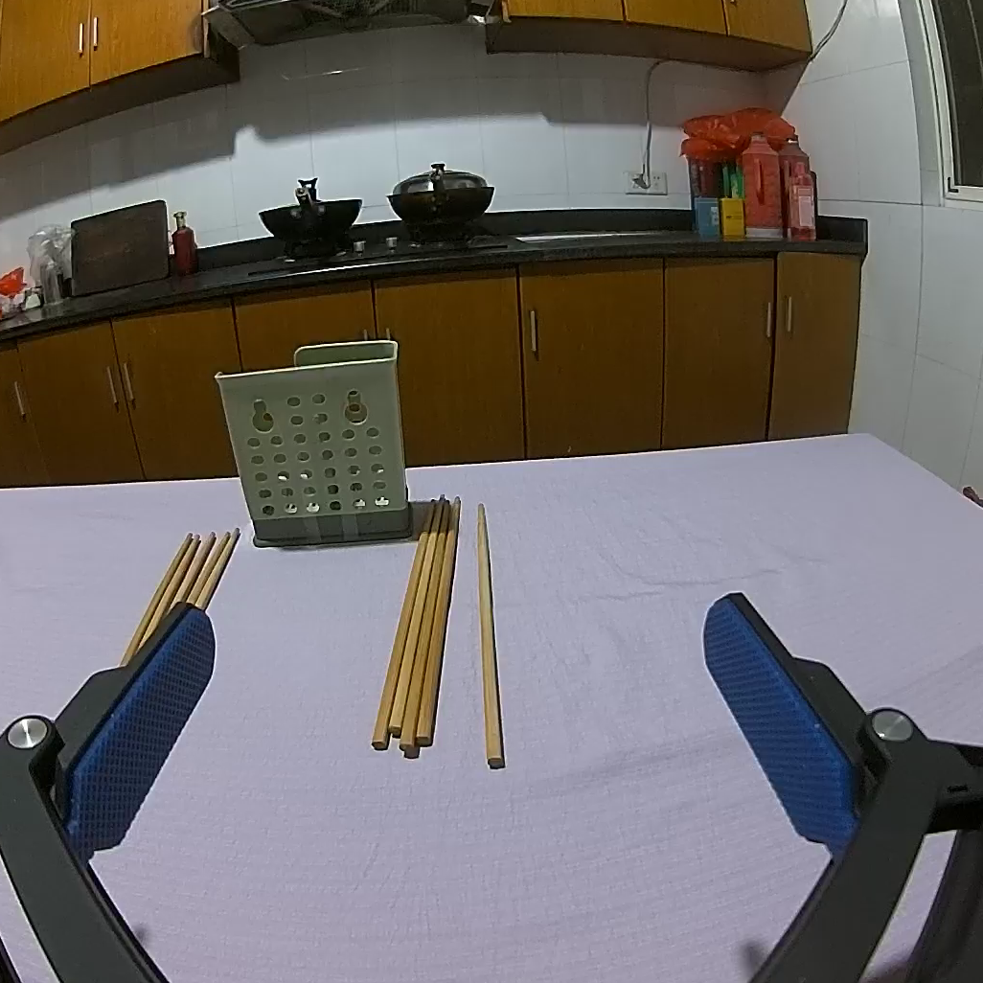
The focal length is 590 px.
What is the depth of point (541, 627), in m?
0.359
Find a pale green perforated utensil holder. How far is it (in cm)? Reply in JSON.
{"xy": [319, 445], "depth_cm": 44.2}
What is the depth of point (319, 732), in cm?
28.2
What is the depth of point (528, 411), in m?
1.707
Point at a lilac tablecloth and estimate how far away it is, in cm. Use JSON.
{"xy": [654, 580], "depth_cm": 39.3}
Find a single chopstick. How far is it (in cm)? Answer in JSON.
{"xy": [489, 637], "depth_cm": 35.2}
